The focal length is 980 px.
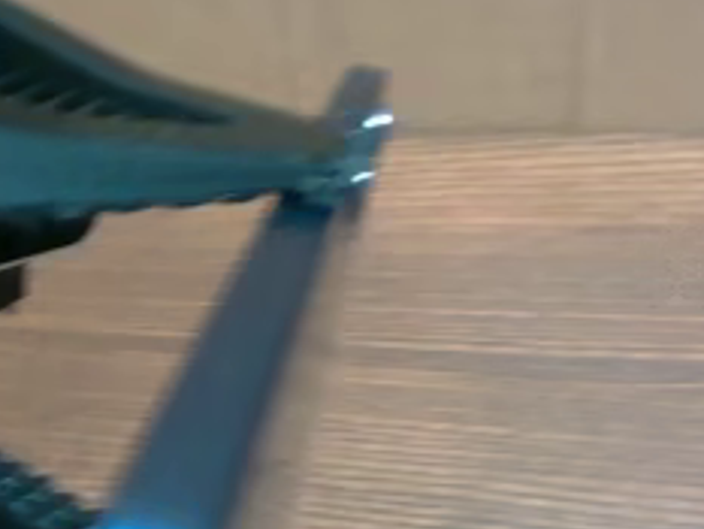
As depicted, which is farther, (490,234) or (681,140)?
(681,140)

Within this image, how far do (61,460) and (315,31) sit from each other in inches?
10.03

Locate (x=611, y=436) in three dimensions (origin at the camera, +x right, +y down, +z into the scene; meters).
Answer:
(0.095, 0.064, 0.376)

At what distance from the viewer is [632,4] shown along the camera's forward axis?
0.48 m

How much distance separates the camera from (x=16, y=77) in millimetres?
128

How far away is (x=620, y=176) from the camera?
1.623 ft

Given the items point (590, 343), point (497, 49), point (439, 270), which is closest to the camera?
point (590, 343)

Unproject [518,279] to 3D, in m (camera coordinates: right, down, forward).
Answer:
(0.072, 0.007, 0.444)

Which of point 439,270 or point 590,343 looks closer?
point 590,343

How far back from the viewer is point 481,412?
0.39 metres

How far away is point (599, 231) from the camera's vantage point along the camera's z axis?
46.5 cm

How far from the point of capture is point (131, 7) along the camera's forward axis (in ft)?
1.68

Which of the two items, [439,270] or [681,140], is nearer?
[439,270]

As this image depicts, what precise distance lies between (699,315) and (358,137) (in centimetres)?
32.6

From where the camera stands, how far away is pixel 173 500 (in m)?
0.06

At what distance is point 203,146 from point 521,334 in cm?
32.4

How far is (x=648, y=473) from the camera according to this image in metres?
0.36

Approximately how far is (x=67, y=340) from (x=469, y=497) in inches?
7.59

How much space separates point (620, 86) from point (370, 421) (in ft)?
0.75

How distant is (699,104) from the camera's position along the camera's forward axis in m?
0.51

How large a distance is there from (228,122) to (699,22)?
411mm

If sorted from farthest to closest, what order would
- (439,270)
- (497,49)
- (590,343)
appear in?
1. (497,49)
2. (439,270)
3. (590,343)

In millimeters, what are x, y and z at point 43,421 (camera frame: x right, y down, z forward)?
(-129, 66, 399)
